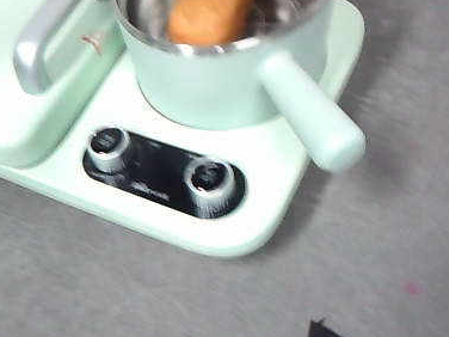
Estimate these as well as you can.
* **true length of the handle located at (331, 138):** 9 centimetres
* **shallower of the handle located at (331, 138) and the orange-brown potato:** the handle
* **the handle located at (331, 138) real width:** 3 centimetres
